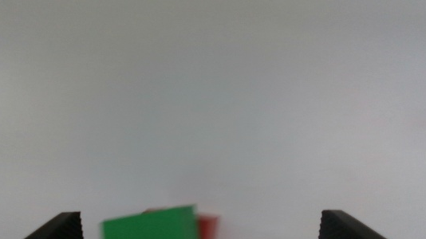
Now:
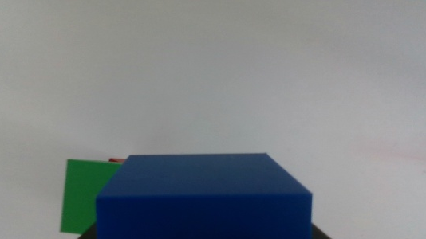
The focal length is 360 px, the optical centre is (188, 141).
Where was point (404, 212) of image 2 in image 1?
out of view
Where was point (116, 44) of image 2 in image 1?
[117, 101]
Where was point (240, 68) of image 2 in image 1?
[247, 87]
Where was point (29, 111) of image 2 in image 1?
[47, 194]
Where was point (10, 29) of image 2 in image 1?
[10, 118]
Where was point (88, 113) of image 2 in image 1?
[106, 178]
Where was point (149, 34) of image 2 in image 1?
[147, 82]
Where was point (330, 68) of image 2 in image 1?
[340, 59]
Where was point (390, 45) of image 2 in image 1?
[394, 18]
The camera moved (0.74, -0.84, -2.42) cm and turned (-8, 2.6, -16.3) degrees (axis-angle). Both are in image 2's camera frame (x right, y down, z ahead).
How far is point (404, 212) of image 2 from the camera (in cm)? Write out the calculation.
In image 1: out of view, so can't triangulate
Estimated depth ≈ 31.5 cm
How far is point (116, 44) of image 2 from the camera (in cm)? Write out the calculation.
In image 1: (117, 101)
Lens distortion: small
With the camera's turn undone = (117, 101) rotated by (8, -2.6, 16.3) degrees = (120, 27)
Parallax in y = 27 - 44 = -17 px
Pixels from centre = 27 - 141 = -114 px
Depth = (focal length * move down - pixels from centre * move ahead) / parallax = (360 * (-0.84) - (-114) * (-2.42)) / (-17) = (-302.4 - 275.88) / (-17) = -578.28 / (-17) = 34.0 cm
